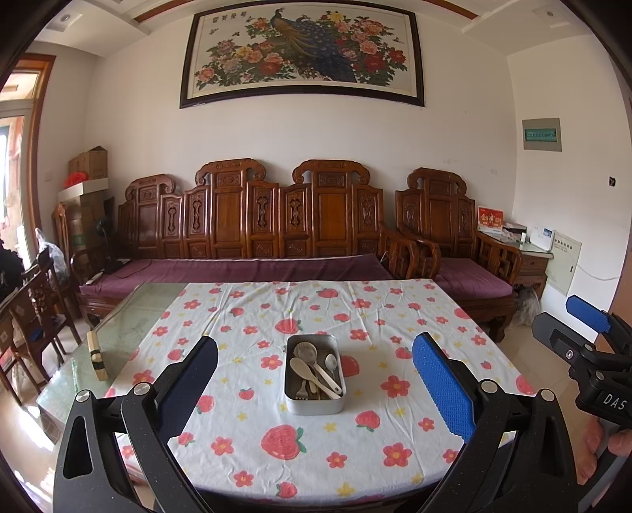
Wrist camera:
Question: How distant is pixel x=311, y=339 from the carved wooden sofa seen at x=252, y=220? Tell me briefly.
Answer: Just about 115.8 centimeters.

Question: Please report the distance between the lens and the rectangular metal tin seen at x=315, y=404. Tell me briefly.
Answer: Approximately 40.6 centimeters.

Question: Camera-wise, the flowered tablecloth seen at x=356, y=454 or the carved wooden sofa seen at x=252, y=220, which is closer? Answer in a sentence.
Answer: The flowered tablecloth is closer.

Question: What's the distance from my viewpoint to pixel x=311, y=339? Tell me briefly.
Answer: Depth: 59.6 centimeters.

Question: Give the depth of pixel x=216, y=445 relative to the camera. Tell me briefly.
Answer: Looks like 33.5 centimeters.

